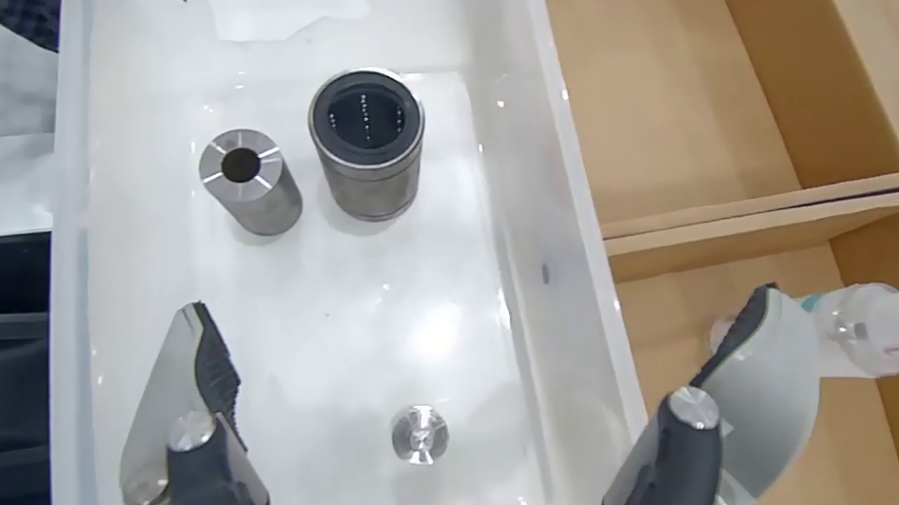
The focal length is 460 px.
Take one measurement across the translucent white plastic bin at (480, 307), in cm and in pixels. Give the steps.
Actual span ≈ 19.3 cm
Edge pixels: (53, 270), (597, 228)
Span in the image = √((597 - 53)² + (270 - 228)²) = 546 px
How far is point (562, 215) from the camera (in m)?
0.190
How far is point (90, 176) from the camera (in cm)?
16.6
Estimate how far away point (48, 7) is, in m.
0.500
